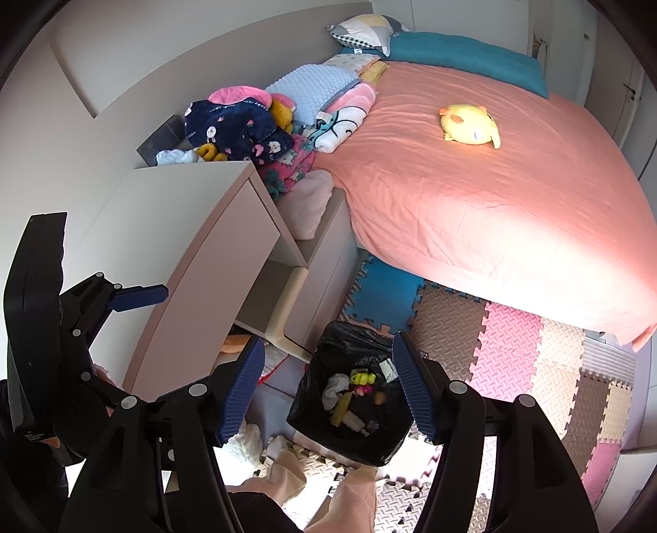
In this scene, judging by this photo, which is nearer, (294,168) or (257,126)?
(257,126)

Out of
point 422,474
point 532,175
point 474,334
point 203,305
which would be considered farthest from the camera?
point 474,334

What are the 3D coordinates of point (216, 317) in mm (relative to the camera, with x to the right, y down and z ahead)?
(-180, 67, 375)

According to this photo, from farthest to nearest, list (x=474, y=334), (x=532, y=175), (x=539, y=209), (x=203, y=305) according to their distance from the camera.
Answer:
(x=474, y=334)
(x=532, y=175)
(x=539, y=209)
(x=203, y=305)

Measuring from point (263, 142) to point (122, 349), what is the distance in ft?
1.818

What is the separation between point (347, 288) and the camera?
1.016m

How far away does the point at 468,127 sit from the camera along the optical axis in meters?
0.598

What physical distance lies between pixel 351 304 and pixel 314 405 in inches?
16.83

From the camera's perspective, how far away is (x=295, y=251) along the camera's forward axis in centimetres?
55.3

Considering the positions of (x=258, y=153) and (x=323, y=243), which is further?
(x=323, y=243)

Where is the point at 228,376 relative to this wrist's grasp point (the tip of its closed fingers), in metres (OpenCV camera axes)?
(-0.038, 0.002, -0.045)

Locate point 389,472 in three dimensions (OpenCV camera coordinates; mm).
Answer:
(215, 696, 671)

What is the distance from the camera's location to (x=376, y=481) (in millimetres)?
638

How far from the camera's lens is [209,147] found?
51.9 cm

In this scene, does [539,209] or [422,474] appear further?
[422,474]

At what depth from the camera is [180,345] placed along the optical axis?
30.8cm

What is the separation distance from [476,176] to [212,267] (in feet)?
2.322

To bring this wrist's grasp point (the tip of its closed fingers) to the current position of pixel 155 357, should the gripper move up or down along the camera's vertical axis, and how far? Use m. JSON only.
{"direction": "down", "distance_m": 0.072}

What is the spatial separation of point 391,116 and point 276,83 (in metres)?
0.466

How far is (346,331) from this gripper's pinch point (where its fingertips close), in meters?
0.625

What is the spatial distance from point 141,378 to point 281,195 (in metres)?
0.563

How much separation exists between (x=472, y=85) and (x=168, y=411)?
5.172ft

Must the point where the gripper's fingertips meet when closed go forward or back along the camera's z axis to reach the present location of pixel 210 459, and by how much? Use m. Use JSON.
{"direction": "back", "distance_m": 0.082}

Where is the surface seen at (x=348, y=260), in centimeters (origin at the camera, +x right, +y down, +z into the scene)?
(7.6, -5.5, 93.5)

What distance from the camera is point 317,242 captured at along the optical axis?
25.77 inches

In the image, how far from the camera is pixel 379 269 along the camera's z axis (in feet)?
3.427

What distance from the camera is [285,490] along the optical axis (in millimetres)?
528
